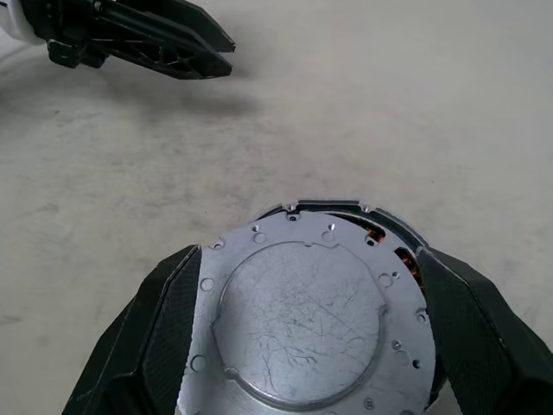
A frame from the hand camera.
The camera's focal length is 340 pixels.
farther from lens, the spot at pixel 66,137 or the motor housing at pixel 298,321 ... spot at pixel 66,137
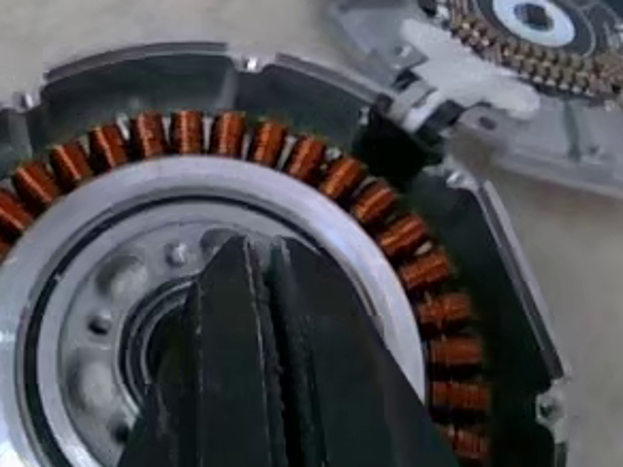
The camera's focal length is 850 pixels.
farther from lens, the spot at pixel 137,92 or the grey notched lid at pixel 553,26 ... grey notched lid at pixel 553,26
